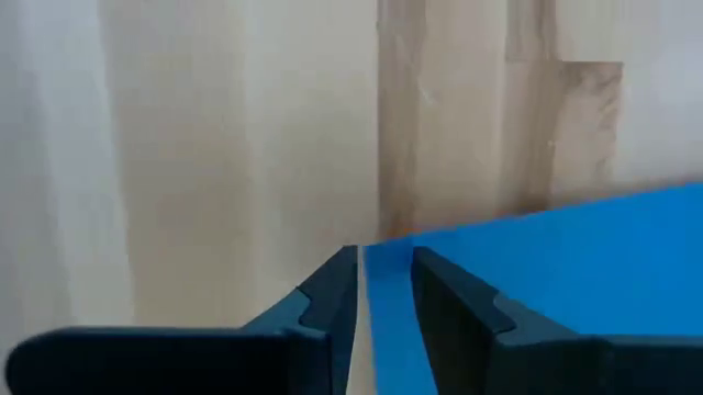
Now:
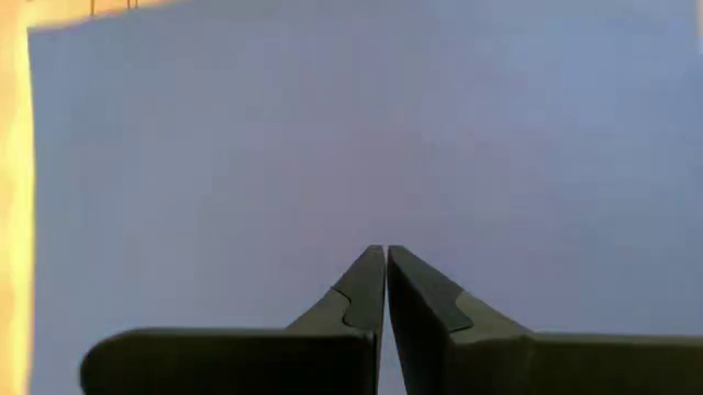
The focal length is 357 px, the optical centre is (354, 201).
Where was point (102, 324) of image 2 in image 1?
out of view
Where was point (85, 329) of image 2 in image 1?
out of view
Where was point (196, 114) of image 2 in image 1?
out of view
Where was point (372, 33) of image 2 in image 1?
out of view
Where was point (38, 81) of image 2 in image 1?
out of view
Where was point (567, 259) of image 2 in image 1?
out of view
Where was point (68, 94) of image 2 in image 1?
out of view
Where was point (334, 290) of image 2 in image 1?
on the gripper
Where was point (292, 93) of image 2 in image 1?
out of view
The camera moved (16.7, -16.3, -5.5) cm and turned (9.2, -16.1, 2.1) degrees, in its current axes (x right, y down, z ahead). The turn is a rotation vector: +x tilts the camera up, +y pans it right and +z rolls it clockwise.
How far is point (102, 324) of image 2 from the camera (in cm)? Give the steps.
In image 1: out of view, so can't triangulate
Depth by eye ≈ 18.0 cm
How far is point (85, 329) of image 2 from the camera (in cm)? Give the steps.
In image 1: out of view, so can't triangulate
Depth by eye ≈ 18.2 cm
